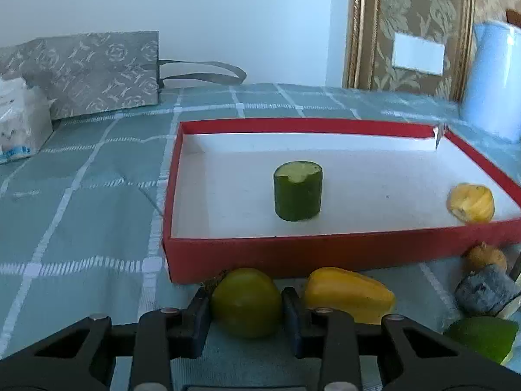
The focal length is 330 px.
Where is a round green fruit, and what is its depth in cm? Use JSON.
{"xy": [247, 302], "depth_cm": 13.2}
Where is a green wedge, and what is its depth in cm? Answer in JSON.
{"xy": [484, 335], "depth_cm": 11.9}
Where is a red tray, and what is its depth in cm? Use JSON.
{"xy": [354, 250], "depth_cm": 17.9}
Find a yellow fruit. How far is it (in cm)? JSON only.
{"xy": [349, 294], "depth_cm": 14.7}
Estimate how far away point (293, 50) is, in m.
0.726
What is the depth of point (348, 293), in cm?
14.7
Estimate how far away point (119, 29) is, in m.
0.625
